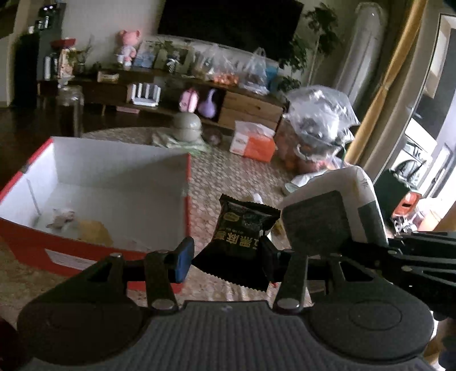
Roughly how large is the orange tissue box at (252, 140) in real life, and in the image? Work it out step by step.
Physical size ≈ 12.7 cm
Edge pixels: (233, 137), (275, 145)
Size in pixels = √((275 - 233)² + (145 - 137)²) = 43 px
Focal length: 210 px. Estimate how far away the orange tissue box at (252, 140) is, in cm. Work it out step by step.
Depth = focal length · physical size / size in pixels = 210 · 12.7 / 43 = 62.0 cm
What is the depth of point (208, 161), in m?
0.565
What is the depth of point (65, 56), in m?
1.330
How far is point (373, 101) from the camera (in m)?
1.327
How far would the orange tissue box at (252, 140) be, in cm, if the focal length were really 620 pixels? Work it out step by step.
Depth = focal length · physical size / size in pixels = 620 · 12.7 / 43 = 183.1 cm
